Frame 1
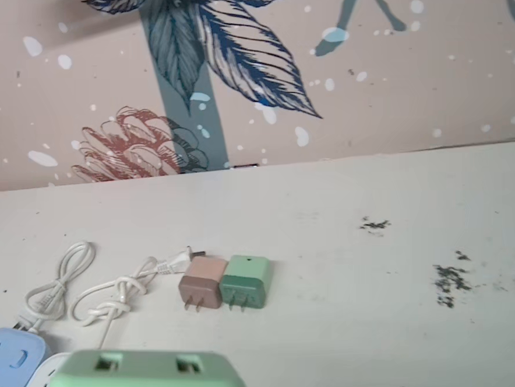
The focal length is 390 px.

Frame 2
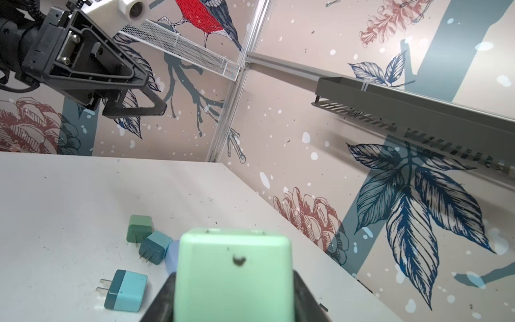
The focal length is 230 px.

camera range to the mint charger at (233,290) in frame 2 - 0.074m.
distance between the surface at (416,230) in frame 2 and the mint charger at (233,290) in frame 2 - 0.620m.
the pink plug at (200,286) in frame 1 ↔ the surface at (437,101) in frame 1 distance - 0.384m.
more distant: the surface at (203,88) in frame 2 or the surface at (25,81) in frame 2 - The surface at (203,88) in frame 2.
